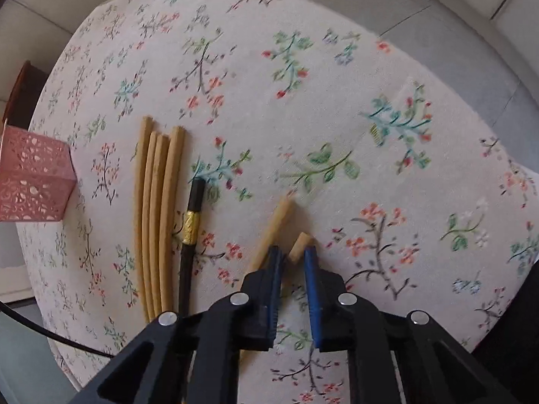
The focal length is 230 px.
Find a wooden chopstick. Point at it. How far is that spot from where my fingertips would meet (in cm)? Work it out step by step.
Where the fingertips would meet: pixel (295, 262), depth ~ 12.9 cm
Wooden chopstick: pixel (300, 243), depth ~ 12.2 cm
Forward = object depth - fingertip depth = 12.2 - 12.9 = -0.7 cm
Right of the fingertips ~ 0.2 cm
Down from the fingertips ~ -1.2 cm
Straight-line distance = sqrt(forward**2 + right**2 + down**2) = sqrt((-0.7)**2 + 0.2**2 + (-1.2)**2) = 1.4 cm
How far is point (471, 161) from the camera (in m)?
0.110
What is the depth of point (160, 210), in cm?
13.8
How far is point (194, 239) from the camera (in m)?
0.134
